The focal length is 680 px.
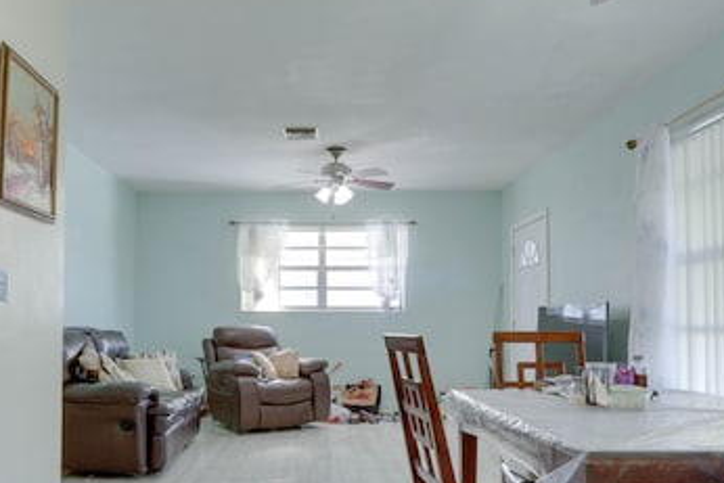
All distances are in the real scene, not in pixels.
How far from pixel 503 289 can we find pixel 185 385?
3881 millimetres

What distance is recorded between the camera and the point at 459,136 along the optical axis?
5.73m

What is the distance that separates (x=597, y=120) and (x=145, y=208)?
4.96m

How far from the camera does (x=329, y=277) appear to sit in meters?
8.00

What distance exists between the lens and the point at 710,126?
3849 mm

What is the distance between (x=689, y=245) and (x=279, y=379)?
12.1ft

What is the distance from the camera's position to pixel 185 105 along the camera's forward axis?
4706mm

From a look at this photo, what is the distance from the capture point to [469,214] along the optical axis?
812 centimetres

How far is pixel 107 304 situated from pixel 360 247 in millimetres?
2949

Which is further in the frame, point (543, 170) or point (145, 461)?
point (543, 170)

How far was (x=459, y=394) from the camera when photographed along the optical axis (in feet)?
8.08

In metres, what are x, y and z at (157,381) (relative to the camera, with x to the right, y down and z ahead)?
(-1.63, 1.12, 5.26)

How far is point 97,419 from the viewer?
4121 mm

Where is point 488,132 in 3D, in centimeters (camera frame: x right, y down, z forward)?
(97, -84, 562)

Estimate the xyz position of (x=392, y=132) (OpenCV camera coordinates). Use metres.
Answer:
(0.22, -0.84, 5.50)

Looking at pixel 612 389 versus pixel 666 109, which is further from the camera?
pixel 666 109

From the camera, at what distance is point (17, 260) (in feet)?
7.93

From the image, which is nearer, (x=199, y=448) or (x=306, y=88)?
(x=306, y=88)

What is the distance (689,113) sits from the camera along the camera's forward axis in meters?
3.94

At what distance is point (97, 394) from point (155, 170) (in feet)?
10.1

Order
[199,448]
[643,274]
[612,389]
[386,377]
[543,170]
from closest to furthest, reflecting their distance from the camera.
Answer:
[612,389] → [643,274] → [199,448] → [543,170] → [386,377]

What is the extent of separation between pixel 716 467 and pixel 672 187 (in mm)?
3003

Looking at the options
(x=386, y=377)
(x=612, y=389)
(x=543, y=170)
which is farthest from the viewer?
(x=386, y=377)
